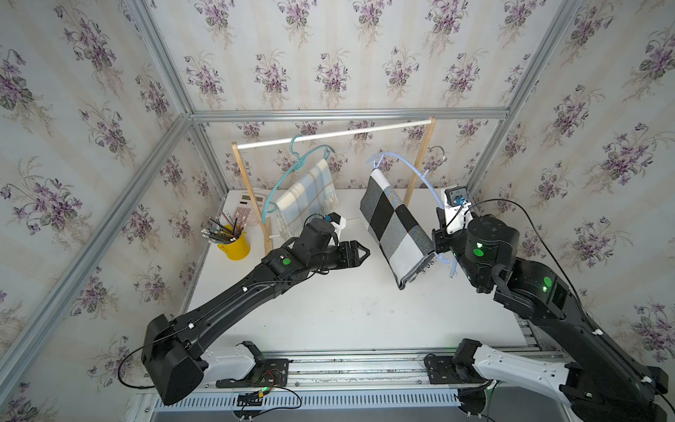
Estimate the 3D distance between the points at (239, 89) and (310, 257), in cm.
71.5
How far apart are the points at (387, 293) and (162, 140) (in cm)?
91.8
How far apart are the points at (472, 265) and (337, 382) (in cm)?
54.5
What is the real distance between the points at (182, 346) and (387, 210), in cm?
53.7
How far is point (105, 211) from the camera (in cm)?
63.7
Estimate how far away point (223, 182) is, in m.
1.207
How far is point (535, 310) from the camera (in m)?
0.389
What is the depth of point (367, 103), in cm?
96.6
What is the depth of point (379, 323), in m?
0.843
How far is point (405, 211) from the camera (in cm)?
69.5
